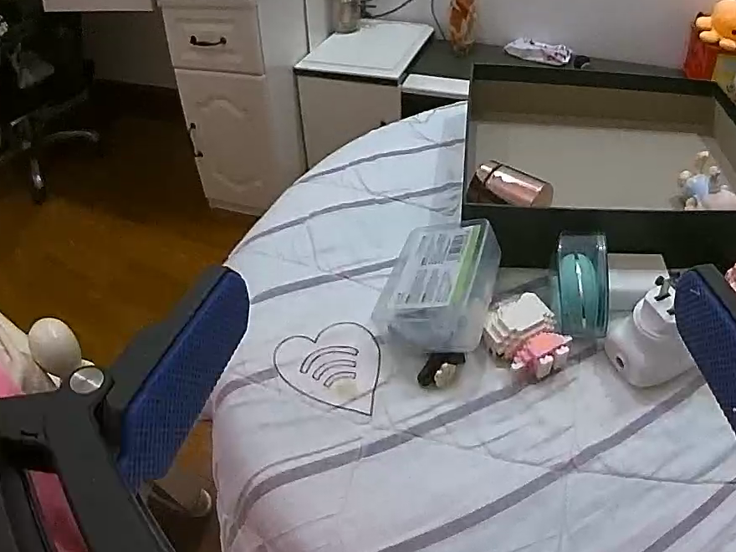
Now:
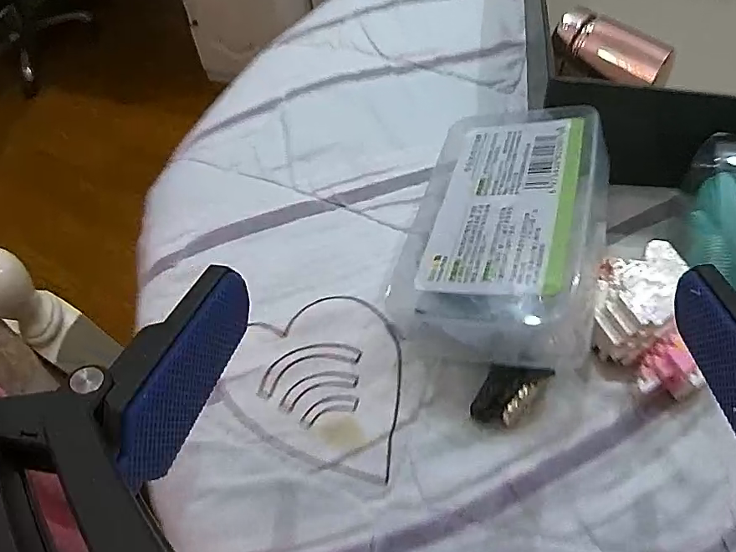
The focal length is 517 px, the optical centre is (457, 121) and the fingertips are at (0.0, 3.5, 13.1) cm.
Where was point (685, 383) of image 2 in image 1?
[539, 366]
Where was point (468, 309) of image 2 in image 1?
[416, 324]
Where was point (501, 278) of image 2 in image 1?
[430, 301]
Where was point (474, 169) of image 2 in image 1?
[420, 253]
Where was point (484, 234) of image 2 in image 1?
[423, 282]
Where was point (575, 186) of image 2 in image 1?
[471, 258]
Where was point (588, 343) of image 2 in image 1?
[480, 340]
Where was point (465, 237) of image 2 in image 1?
[413, 284]
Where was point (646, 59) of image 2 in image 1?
[528, 190]
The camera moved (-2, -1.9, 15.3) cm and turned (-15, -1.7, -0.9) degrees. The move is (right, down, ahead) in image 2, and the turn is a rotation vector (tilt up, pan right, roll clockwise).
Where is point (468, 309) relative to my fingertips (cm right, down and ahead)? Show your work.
In image 1: (416, 324)
Lens distortion: small
Corrected for the turn = (416, 324) rotated by (15, 1.7, 0.9) degrees = (432, 179)
Parallax in y = 179 − 309 = -130 px
Pixels from centre = 179 − 121 = 58 px
Depth = (focal length × move down − pixels from centre × move ahead) ÷ parallax = (517 × (-1.9) − 58 × 15.3) ÷ (-130) = (-982.3 − 887.4) ÷ (-130) = -1869.7 ÷ (-130) = 14.4 cm
Right of the camera ≈ 0.3 cm
Down from the camera ≈ 5.5 cm
Offset = (right, down, depth) − fingertips = (0.3, 5.5, 14.4) − (0.0, 3.5, 13.1) = (0.3, 2.0, 1.3) cm
Would the fingertips close on that exact spot? no
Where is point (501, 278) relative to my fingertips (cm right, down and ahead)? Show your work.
In image 1: (430, 301)
Lens distortion: small
Corrected for the turn = (430, 301) rotated by (15, 1.7, 0.9) degrees = (445, 159)
Parallax in y = 159 − 278 = -119 px
Pixels from centre = 159 − 121 = 38 px
Depth = (focal length × move down − pixels from centre × move ahead) ÷ parallax = (517 × (-1.9) − 38 × 15.3) ÷ (-119) = (-982.3 − 581.4) ÷ (-119) = -1563.7 ÷ (-119) = 13.1 cm
Right of the camera = (x − centre x) × depth ÷ focal length = (501 − 457) × 13.1 ÷ 517 = 1.1 cm
Down from the camera = (y − centre y) × depth ÷ focal length = (278 − 121) × 13.1 ÷ 517 = 4.0 cm
Offset = (right, down, depth) − fingertips = (1.1, 4.0, 13.1) − (0.0, 3.5, 13.1) = (1.1, 0.5, 0.0) cm
Would the fingertips close on that exact spot? yes
